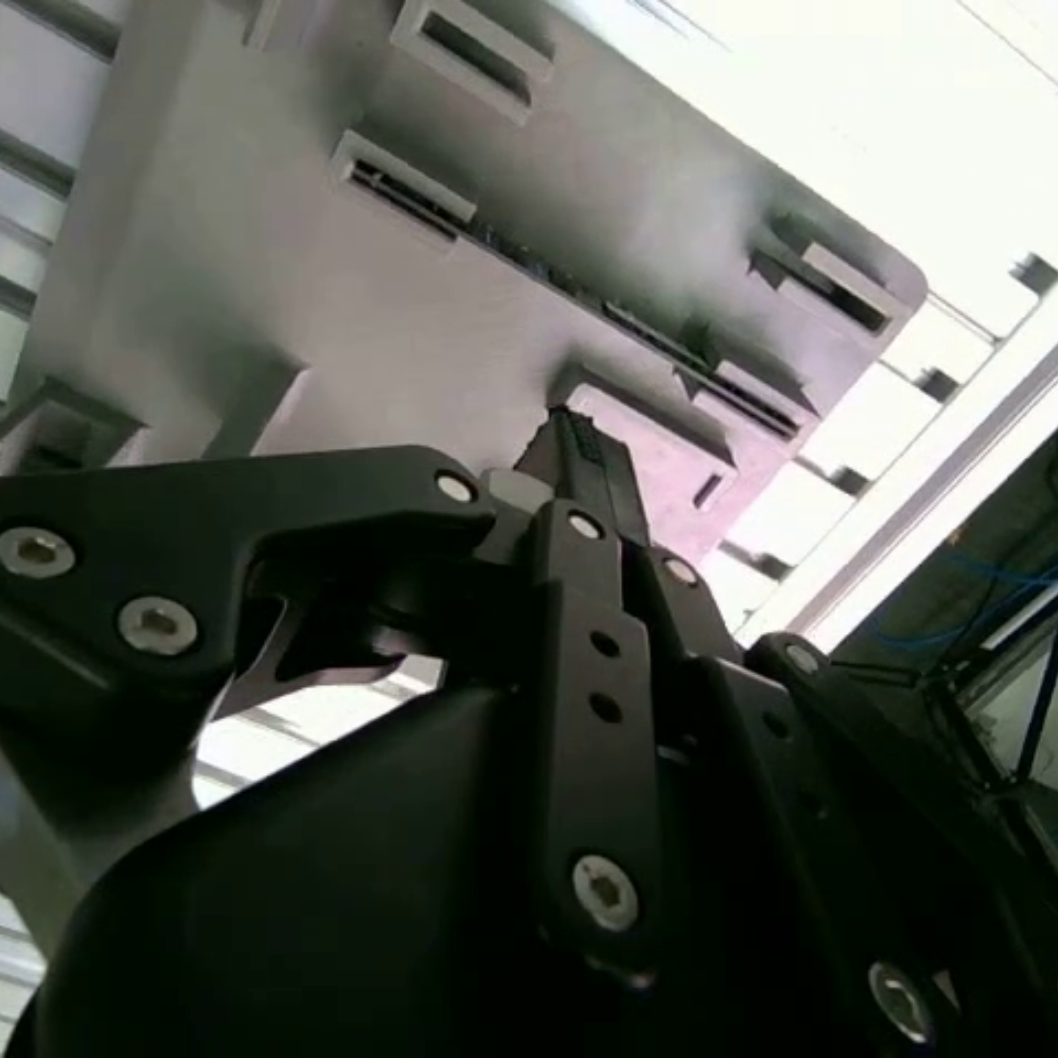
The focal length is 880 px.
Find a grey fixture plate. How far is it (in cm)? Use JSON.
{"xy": [221, 281], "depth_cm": 24.4}
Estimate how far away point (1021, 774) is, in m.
1.080
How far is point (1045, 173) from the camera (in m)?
0.232
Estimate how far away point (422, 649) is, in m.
0.118
